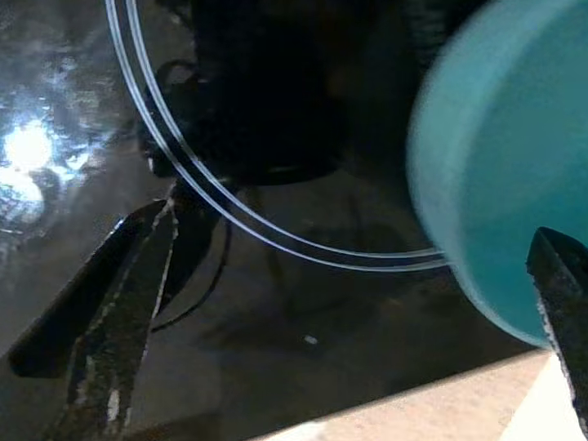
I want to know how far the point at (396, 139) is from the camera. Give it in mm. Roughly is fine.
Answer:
The point at (396, 139) is at a depth of 184 mm.
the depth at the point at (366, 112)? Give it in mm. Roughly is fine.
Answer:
From the viewpoint of this photo, the point at (366, 112) is 179 mm away.
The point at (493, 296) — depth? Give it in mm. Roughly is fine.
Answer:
The point at (493, 296) is at a depth of 156 mm.
